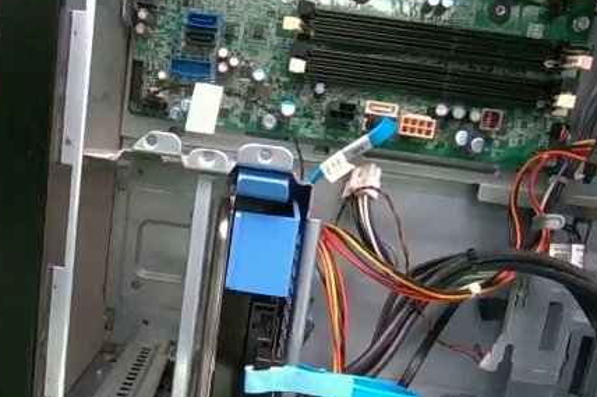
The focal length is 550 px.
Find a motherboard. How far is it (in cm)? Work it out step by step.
Position in the image: (329, 24)
Endpoints: (133, 13), (586, 47)
Span in pixels = sqrt((586 - 133)^2 + (47 - 13)^2) = 454 px
Actual span ≈ 24.0 cm
Depth = focal length * actual span / span in pixels = 550 * 24.0 / 454 = 29.1 cm
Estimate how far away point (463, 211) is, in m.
0.33
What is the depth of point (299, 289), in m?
0.19
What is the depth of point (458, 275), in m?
0.28
